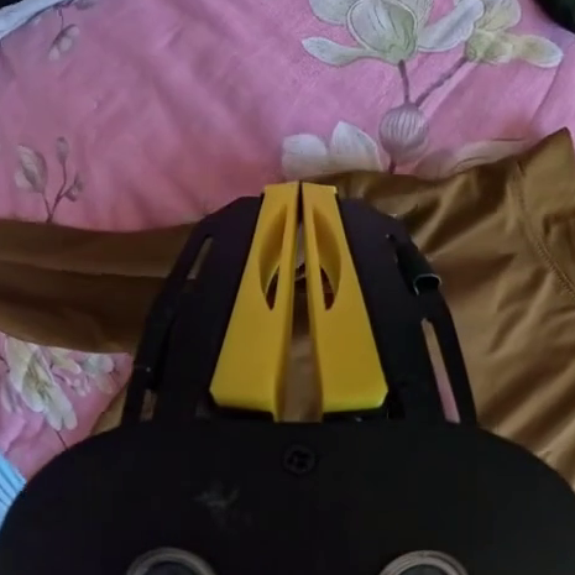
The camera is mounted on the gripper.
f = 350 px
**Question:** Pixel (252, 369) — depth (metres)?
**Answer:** about 0.071 metres

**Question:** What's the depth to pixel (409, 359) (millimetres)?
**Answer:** about 71 millimetres

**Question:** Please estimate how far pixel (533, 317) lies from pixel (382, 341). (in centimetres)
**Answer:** about 14.9 centimetres

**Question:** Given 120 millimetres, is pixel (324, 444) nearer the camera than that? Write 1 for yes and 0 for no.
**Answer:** 1

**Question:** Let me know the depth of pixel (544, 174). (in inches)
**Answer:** about 5.5 inches

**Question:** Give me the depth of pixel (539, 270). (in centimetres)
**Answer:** about 16.1 centimetres

